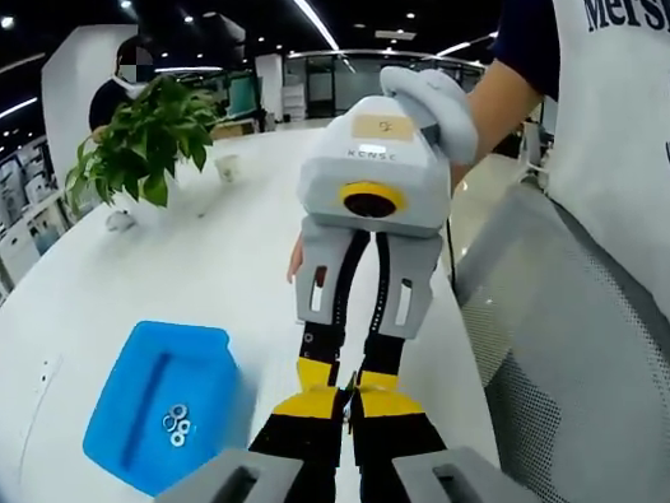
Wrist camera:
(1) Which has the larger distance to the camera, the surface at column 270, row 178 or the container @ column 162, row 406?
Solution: The surface at column 270, row 178 is farther.
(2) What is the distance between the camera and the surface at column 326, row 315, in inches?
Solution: 5.9 inches.
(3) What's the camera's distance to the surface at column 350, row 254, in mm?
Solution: 160 millimeters, roughly.
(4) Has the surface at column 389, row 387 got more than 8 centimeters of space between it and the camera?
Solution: yes
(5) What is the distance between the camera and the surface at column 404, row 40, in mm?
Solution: The surface at column 404, row 40 sits about 4322 millimeters away.
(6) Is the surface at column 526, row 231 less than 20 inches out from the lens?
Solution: yes
